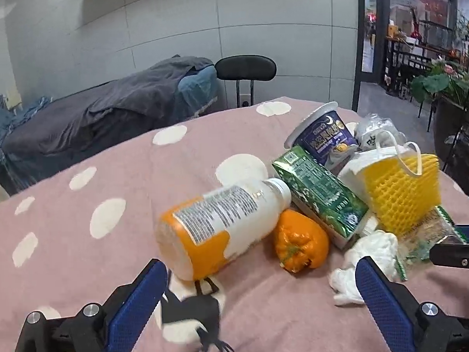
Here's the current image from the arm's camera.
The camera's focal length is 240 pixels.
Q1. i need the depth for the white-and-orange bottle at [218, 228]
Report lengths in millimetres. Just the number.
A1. 174

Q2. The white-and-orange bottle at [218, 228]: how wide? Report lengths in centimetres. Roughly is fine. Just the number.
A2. 6

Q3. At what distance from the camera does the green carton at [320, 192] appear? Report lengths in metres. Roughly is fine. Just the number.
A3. 0.24

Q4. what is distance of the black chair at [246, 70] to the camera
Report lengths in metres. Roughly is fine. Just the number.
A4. 1.07

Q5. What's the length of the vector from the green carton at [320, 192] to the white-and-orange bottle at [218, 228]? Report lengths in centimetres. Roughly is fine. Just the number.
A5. 12

